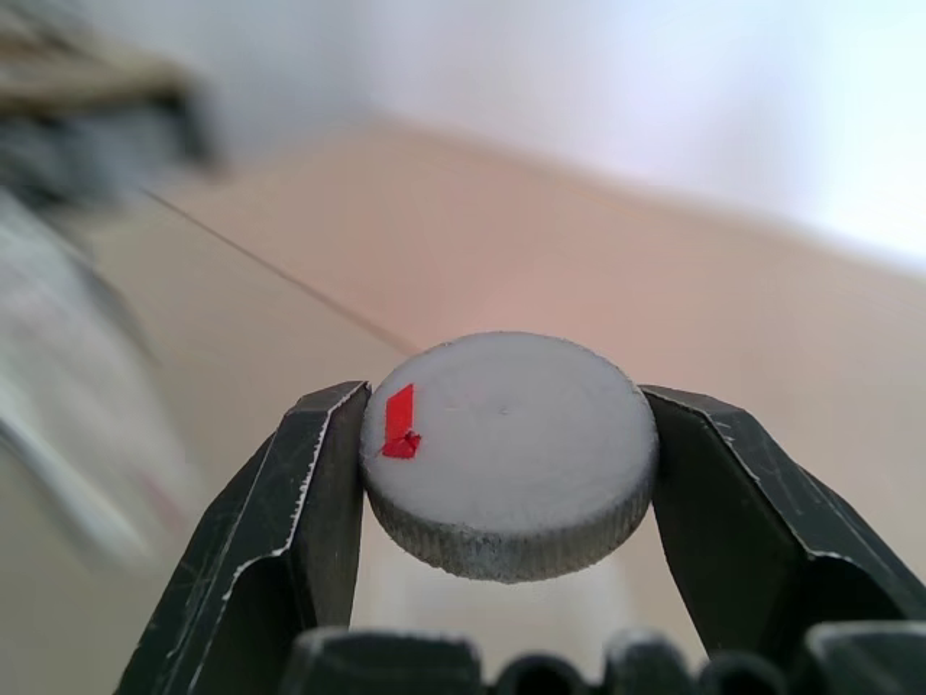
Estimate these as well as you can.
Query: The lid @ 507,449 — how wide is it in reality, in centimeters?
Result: 4.4 cm wide.
